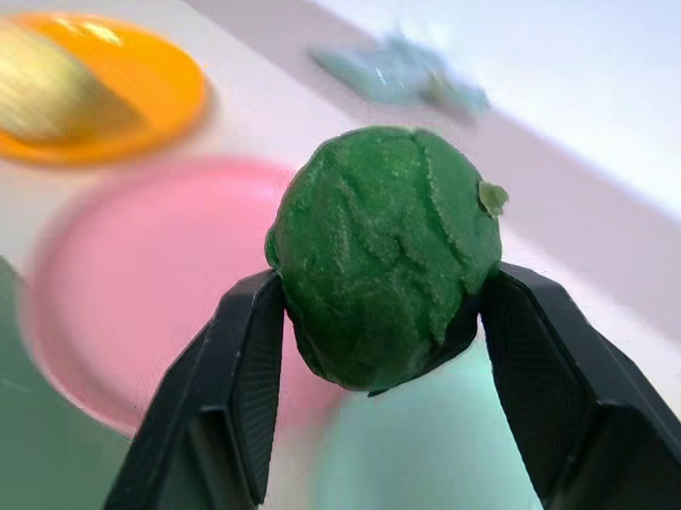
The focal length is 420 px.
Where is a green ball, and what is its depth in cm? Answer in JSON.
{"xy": [383, 256], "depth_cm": 7.7}
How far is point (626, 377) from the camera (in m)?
0.061
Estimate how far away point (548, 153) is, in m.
0.452
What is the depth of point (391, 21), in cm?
52.1
